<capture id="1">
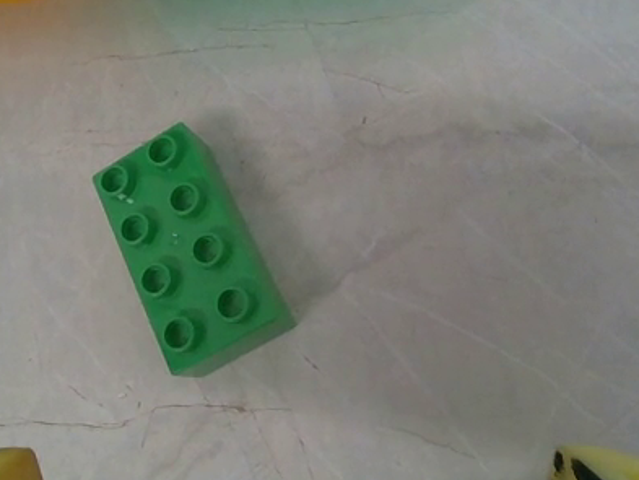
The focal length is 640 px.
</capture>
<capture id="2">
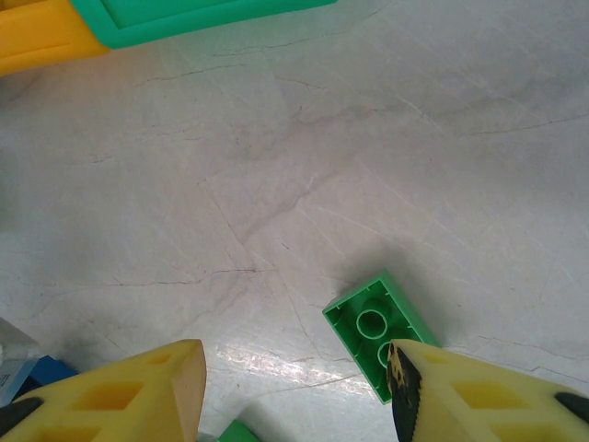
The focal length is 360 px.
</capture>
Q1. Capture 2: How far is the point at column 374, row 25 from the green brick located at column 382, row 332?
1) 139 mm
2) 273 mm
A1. 1

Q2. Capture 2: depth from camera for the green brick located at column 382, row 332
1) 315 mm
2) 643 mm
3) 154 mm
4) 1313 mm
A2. 3

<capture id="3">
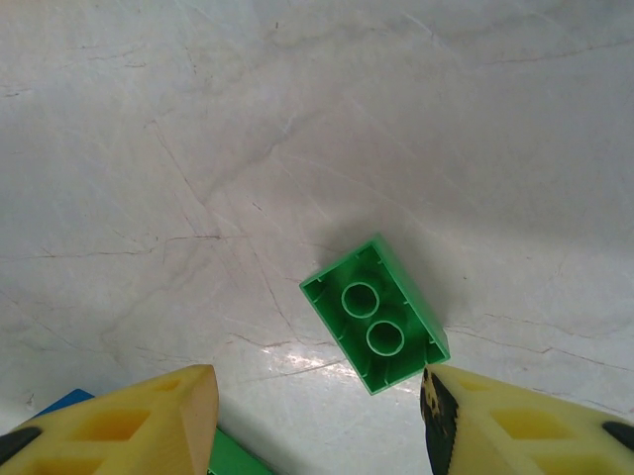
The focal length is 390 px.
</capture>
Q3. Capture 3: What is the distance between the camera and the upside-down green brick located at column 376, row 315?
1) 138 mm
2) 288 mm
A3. 1

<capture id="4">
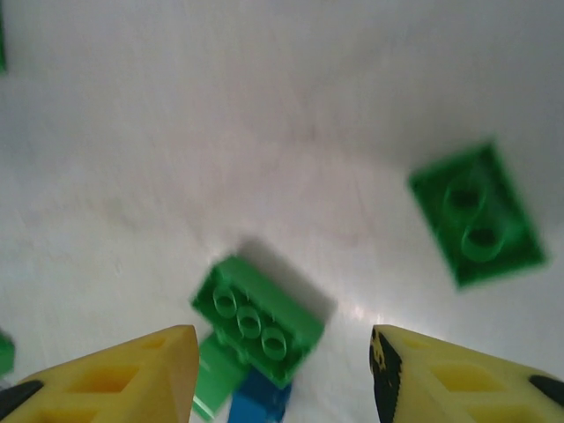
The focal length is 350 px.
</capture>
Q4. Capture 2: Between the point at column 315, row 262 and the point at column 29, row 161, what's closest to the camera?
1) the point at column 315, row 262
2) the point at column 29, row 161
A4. 1

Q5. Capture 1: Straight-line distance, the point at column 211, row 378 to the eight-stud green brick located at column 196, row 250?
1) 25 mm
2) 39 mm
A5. 2

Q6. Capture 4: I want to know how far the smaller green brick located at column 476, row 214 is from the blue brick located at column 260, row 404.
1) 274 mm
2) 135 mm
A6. 2

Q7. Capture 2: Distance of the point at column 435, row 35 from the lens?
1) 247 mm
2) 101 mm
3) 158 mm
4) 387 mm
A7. 3

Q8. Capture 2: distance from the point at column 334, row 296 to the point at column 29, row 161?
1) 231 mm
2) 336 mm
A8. 1

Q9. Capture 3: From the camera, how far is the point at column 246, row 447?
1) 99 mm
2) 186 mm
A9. 2

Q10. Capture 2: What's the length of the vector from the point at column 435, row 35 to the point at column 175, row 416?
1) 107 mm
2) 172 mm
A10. 2

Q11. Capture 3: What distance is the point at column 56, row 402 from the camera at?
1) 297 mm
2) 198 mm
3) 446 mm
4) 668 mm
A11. 2

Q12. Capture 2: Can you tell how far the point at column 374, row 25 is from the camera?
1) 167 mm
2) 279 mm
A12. 1

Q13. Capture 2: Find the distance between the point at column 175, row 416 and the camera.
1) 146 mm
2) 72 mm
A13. 2

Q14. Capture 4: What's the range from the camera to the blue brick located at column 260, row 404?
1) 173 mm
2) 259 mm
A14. 1

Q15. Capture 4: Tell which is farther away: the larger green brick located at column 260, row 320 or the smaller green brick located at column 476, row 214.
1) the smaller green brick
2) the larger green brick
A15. 2

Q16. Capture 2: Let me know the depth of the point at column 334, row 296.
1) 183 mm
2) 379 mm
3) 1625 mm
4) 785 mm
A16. 1

